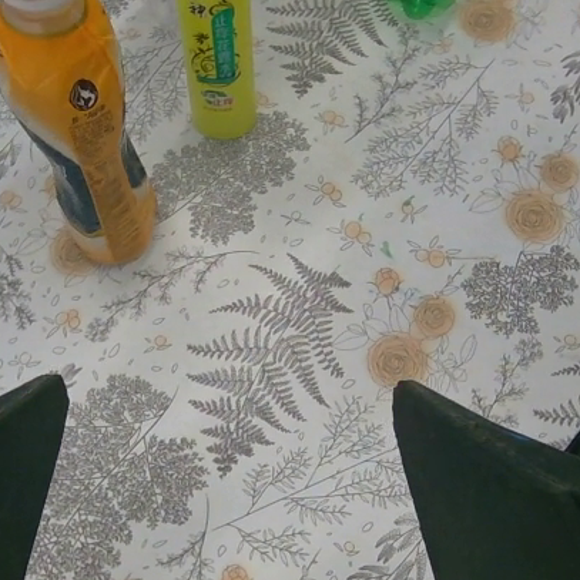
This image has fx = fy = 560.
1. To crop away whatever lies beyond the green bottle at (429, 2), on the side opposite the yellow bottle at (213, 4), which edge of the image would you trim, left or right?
right
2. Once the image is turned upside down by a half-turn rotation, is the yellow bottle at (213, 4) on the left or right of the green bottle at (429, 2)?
right
